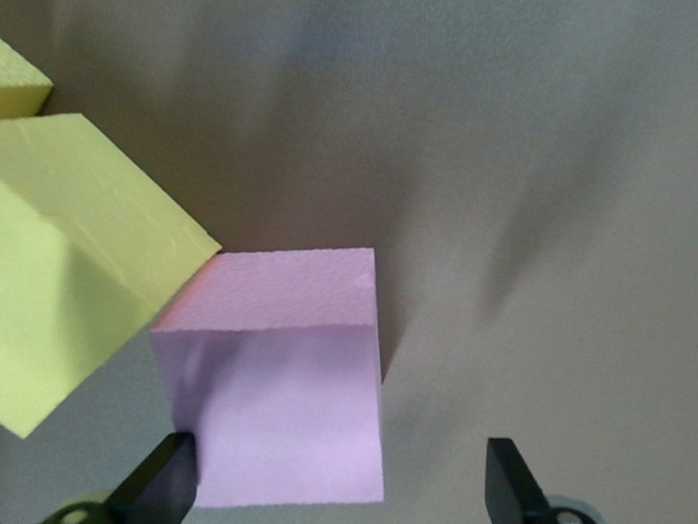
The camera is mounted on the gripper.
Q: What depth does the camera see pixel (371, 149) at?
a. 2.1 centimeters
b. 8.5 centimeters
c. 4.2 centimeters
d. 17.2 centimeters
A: d.
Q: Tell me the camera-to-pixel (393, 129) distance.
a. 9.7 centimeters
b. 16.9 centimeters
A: b.
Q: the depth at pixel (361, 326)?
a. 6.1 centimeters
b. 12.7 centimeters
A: b.
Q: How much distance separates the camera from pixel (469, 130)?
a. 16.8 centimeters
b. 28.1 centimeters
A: a.
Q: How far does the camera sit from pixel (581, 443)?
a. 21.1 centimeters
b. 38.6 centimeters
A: a.
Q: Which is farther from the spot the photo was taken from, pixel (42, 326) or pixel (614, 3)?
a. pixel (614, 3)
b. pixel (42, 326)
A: a.
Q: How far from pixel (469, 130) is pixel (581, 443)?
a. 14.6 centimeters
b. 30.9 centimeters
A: a.
